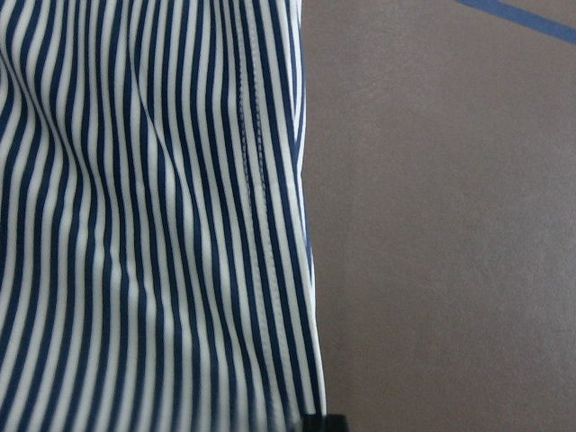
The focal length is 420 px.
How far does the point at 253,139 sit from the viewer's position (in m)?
0.166

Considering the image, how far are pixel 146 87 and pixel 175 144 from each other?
0.026 metres

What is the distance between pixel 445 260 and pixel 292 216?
3.10 inches

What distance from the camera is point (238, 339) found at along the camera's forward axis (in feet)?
0.521

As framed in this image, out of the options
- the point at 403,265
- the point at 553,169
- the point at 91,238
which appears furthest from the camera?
the point at 553,169

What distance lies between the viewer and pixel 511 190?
0.205 metres

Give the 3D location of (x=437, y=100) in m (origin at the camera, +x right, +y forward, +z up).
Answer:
(0.075, 0.209, 0.057)

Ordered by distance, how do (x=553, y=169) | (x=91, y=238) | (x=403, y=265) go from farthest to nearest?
(x=553, y=169) → (x=403, y=265) → (x=91, y=238)

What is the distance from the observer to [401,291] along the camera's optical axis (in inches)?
7.24

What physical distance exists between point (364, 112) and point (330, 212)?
53 mm

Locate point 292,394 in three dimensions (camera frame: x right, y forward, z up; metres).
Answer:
(0.001, 0.157, -0.068)

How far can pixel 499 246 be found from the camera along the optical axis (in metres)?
0.197

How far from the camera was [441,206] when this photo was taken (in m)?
0.197

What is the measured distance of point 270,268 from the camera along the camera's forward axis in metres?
0.161

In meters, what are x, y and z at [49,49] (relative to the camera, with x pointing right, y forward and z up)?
(-0.098, 0.169, 0.067)

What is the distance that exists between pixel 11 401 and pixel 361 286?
13.9 centimetres

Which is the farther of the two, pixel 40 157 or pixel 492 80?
pixel 492 80

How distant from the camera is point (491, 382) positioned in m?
0.182

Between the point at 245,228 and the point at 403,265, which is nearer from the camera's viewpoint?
the point at 245,228

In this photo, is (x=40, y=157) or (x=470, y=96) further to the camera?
(x=470, y=96)

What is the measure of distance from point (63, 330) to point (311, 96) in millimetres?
143

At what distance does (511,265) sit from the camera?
0.197m

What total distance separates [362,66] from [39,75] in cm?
14.3
